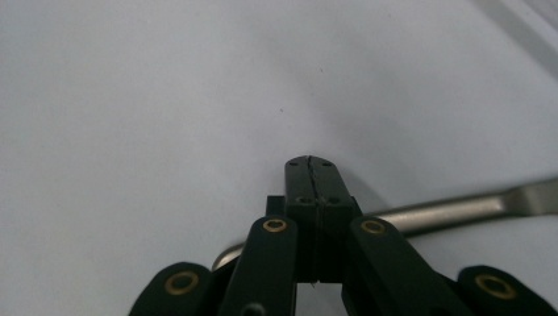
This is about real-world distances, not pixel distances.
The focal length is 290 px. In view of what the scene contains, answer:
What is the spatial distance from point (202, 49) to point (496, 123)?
122 mm

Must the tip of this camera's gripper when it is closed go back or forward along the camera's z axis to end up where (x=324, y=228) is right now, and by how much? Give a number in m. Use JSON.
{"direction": "back", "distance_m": 0.039}

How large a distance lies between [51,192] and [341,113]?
12.2 cm

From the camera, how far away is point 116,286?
0.109 m

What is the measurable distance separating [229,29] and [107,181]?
81 millimetres

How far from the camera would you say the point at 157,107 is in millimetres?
119

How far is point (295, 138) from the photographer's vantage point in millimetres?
113

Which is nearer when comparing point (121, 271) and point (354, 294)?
point (354, 294)

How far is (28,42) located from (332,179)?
148mm

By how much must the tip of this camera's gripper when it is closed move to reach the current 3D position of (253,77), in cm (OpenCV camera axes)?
(-1.9, -4.0, 0.6)

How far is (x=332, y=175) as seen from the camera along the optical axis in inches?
3.37

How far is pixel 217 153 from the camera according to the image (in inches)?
4.50

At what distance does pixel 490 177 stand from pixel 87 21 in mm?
180

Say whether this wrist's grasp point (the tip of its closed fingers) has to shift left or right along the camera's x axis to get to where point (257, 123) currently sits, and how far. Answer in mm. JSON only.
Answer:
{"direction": "left", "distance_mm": 17}

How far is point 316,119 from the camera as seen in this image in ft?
0.373

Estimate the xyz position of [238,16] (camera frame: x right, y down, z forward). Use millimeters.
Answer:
(-17, -61, 123)

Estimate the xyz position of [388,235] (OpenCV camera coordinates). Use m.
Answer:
(0.026, 0.018, 0.067)

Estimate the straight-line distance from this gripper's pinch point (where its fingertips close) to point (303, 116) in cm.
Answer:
2.3

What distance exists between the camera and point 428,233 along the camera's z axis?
10.5 cm

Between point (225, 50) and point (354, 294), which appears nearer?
point (354, 294)

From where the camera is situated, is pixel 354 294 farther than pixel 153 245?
No

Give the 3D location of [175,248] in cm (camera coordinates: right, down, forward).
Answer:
(-4.0, 3.5, 11.0)

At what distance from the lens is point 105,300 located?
10.8 cm

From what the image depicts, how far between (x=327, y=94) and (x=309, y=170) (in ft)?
0.130

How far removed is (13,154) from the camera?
120mm
